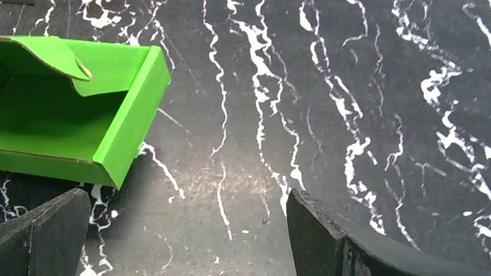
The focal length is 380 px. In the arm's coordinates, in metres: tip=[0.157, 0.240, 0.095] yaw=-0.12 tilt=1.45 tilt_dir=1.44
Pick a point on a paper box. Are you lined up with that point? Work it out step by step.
Paper box: pixel (47, 105)
Spot straight below the gripper: (172, 263)
Gap right in the image ≈ -0.085 m
Gap up in the image ≈ 0.094 m
Image right, in the arm's axes = (cos(yaw), sin(yaw)) = (cos(-0.12), sin(-0.12)) = (0.993, -0.120)
Image up, in the arm's axes = (-sin(yaw), cos(yaw)) = (0.120, 0.993)
Move = gap right × image right + gap up × image up = -0.085 × (0.993, -0.120) + 0.094 × (0.120, 0.993) = (-0.073, 0.104) m
Goal = tip + move = (0.157, 0.240) + (-0.073, 0.104) = (0.084, 0.344) m
Length of the move = √((-0.073)² + 0.104²) = 0.127 m
Lined up (within 0.02 m)? 0.127 ≥ 0.02, so no
